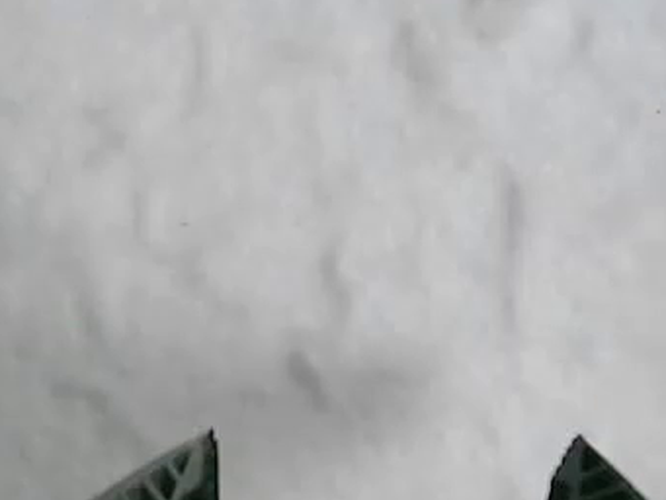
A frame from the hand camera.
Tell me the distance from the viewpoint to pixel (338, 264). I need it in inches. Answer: 5.5 inches.
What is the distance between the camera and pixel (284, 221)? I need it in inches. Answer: 5.5 inches.
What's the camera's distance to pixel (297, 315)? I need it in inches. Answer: 5.5 inches.
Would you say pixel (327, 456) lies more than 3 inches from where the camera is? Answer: Yes.
